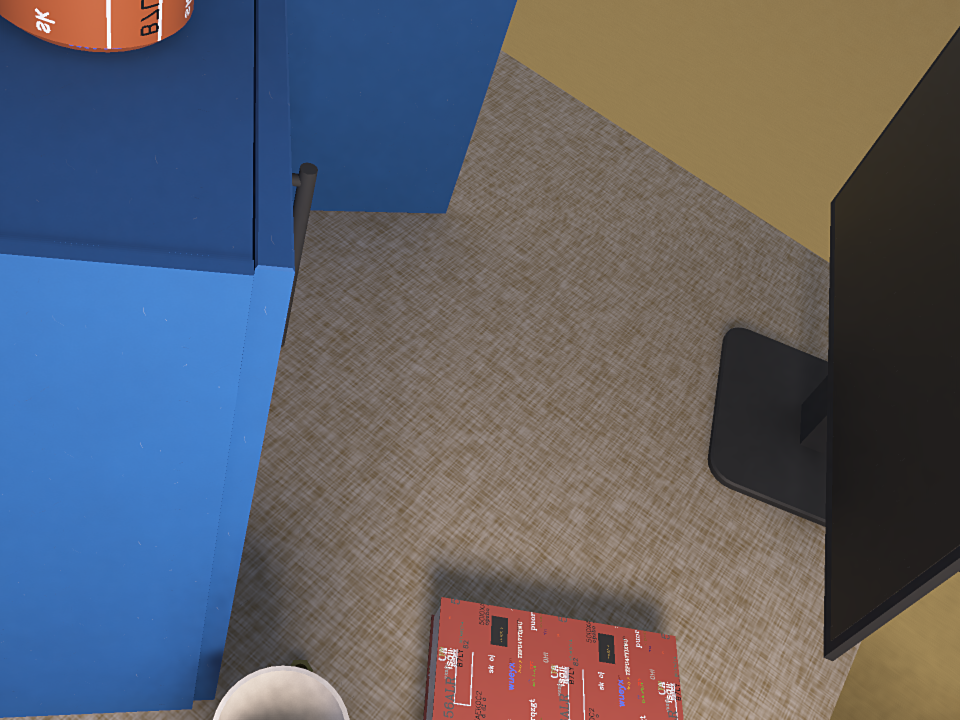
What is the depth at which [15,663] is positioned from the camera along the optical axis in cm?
55.7

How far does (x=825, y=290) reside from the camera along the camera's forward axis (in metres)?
1.149

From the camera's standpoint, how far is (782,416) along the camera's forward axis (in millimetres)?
978

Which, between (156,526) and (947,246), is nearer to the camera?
(156,526)

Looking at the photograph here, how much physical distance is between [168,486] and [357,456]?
0.388m

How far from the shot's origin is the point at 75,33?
1.225 feet

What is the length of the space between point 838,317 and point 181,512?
0.726m

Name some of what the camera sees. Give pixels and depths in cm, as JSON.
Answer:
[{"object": "monitor", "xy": [869, 379], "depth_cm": 83.7}]

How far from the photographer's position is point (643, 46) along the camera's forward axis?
291.2 centimetres

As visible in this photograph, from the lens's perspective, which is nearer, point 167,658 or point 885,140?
point 167,658

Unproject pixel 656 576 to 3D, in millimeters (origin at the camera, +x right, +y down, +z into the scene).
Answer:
(152, 187, 825)

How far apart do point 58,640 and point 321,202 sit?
55.1 cm

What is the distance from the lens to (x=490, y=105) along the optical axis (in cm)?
120.0

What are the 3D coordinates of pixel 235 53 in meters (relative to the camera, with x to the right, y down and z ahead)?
(-0.105, -0.132, 0.412)

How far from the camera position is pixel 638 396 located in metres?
0.954

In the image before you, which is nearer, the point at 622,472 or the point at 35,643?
the point at 35,643

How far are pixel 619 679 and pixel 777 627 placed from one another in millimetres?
186

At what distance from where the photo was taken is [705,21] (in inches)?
123.18
